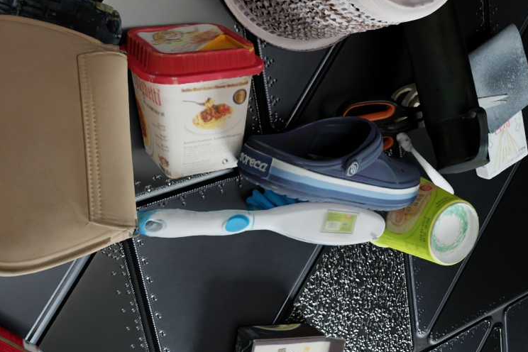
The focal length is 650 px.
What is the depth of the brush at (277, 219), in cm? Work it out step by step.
Edge pixels: (136, 215), (384, 227)
Real size across the view ≈ 26.4 cm
Apparent size = sqrt((384 - 136)^2 + (227 - 215)^2) = 248 px
Depth = focal length * real size / apparent size = 650 * 26.4 / 248 = 69.2 cm
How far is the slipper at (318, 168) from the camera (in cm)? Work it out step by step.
Edge pixels: (240, 150), (421, 174)
Real size across the view ≈ 19.4 cm
Apparent size = sqrt((421 - 240)^2 + (174 - 150)^2) = 183 px
Depth = focal length * real size / apparent size = 650 * 19.4 / 183 = 68.9 cm
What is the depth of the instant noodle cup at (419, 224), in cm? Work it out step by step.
Edge pixels: (389, 211), (468, 254)
Real size across the view ≈ 11.2 cm
Apparent size = sqrt((468 - 389)^2 + (254 - 211)^2) = 90 px
Depth = focal length * real size / apparent size = 650 * 11.2 / 90 = 80.9 cm
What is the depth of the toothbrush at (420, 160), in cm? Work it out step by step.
Edge pixels: (397, 133), (449, 193)
Real size across the view ≈ 10.2 cm
Apparent size = sqrt((449 - 397)^2 + (193 - 133)^2) = 79 px
Depth = focal length * real size / apparent size = 650 * 10.2 / 79 = 83.9 cm
